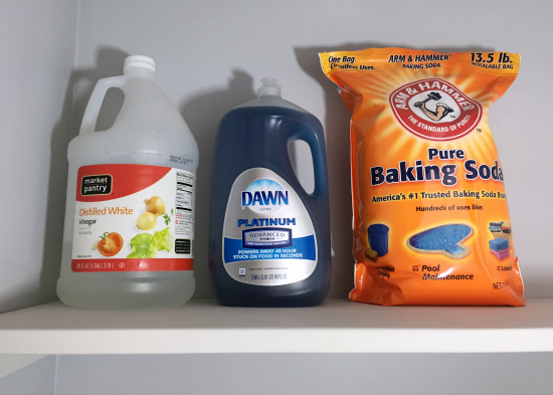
<question>From the camera, how far is the blue dish soap bottle at pixel (267, 207), in cm?</question>
<answer>67.5 cm</answer>
<question>What's the camera depth reading for the gallon jug of vinegar at pixel (130, 201), in cm?</question>
<answer>63.5 cm</answer>
<question>i need the depth for the red and white label at pixel (133, 219)
Measure in cm.</question>
<answer>63.3 cm</answer>
<question>which is deeper the spot at pixel (441, 23) or the orange baking soda bag at pixel (428, 177)</question>
<answer>The spot at pixel (441, 23)</answer>
<question>I want to know how far the blue and white label at pixel (267, 231) is from the camera. Measure in cm.</question>
<answer>66.7 cm</answer>
<question>Guess how far the spot at pixel (144, 245) is from the lens. Measure in cm.</question>
<answer>63.3 cm</answer>
